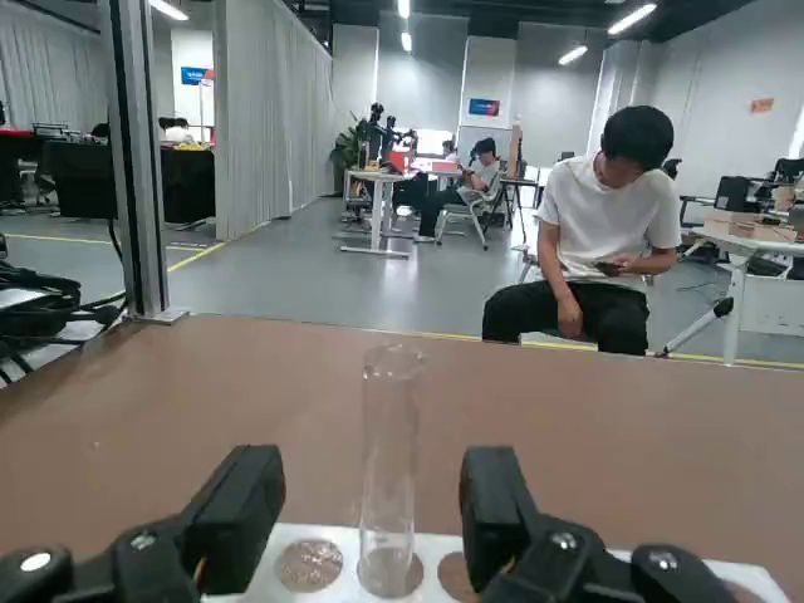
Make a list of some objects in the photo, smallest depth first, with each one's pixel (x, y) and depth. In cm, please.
clear plastic tube: [392, 374]; 13.4 cm
white desk: [768, 305]; 220.7 cm
office chair: [470, 210]; 500.3 cm
white desk: [382, 211]; 518.3 cm
white curtain: [275, 121]; 534.9 cm
white curtain: [52, 70]; 540.6 cm
office chair: [356, 207]; 614.0 cm
green potted plant: [344, 155]; 697.9 cm

